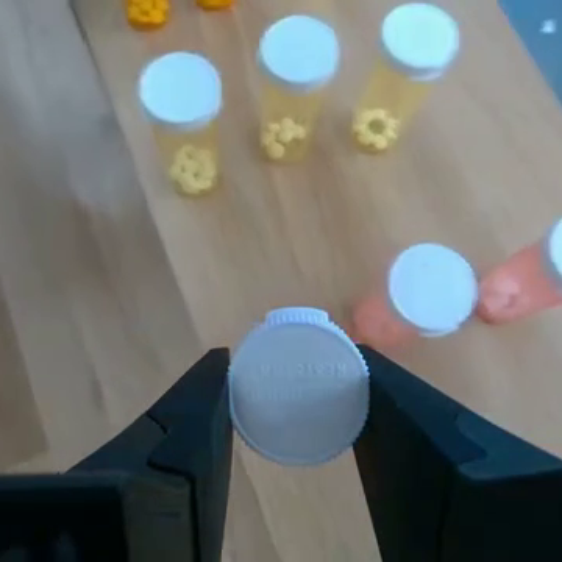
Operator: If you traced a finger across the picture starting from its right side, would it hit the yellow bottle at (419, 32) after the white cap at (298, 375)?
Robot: no
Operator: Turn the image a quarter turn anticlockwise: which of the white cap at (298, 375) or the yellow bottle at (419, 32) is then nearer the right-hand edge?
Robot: the white cap
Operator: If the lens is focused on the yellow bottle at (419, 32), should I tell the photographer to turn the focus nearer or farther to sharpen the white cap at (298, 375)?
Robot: nearer
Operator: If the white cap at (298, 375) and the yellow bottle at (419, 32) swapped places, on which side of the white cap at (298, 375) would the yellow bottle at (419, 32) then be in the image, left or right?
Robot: left
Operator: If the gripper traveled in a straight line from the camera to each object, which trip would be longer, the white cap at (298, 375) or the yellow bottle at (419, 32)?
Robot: the yellow bottle
